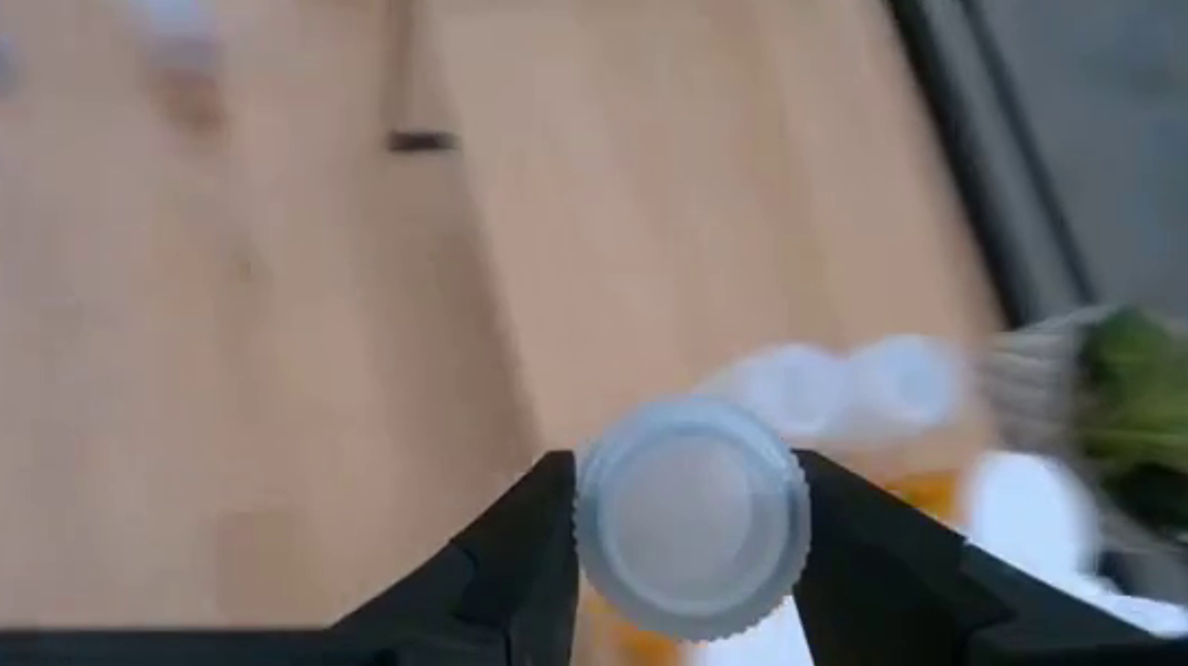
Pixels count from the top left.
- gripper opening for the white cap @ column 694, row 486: 3.0 centimetres
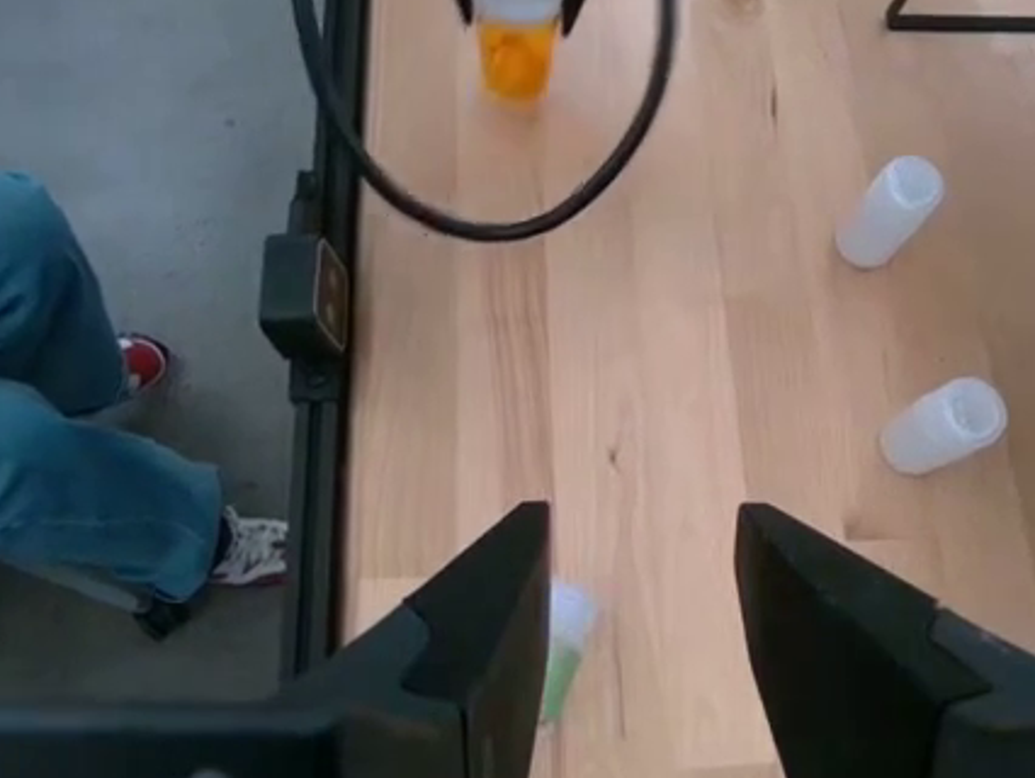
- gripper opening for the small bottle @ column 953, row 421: 3.3 centimetres
